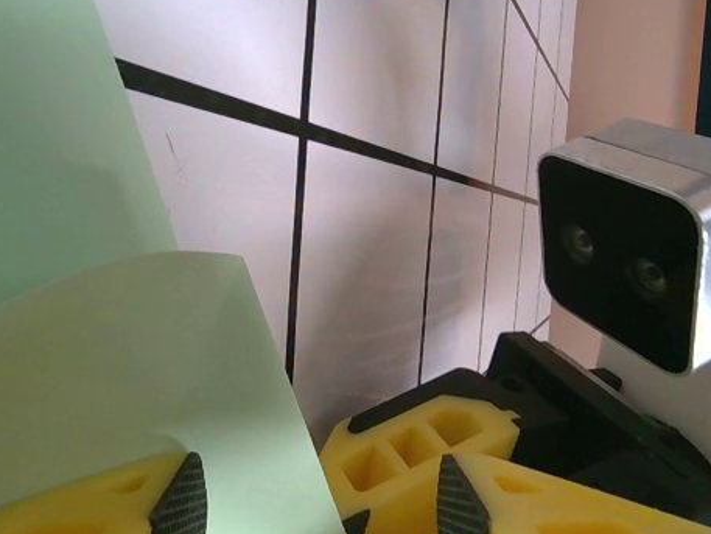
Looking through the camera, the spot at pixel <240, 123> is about 5 inches away.
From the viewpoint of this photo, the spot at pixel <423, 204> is 9 inches away.
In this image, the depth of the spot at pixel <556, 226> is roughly 6 inches.
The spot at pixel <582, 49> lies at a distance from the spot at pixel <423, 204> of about 20 inches.
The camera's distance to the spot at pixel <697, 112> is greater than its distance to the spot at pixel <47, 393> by 21 inches.
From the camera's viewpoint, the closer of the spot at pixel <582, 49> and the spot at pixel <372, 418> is the spot at pixel <372, 418>.
